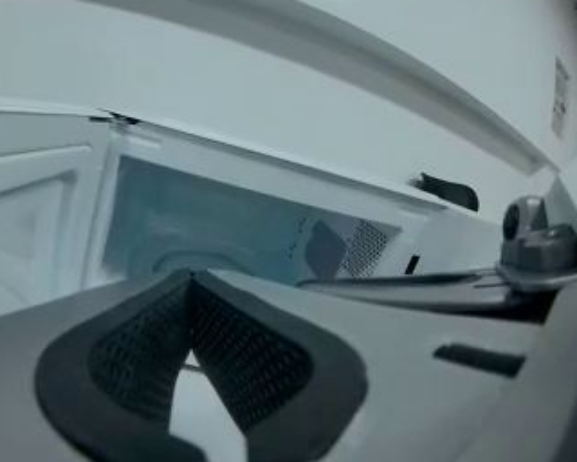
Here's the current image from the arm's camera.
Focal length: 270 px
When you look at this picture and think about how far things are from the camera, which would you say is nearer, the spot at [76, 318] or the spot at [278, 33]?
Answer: spot at [76, 318]
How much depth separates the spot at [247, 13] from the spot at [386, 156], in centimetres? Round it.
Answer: 51
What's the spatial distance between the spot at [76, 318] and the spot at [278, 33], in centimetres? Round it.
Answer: 111
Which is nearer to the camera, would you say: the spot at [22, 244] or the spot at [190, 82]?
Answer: spot at [22, 244]
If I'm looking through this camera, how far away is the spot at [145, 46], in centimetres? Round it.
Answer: 70
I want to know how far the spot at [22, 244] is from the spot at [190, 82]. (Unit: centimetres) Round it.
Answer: 91
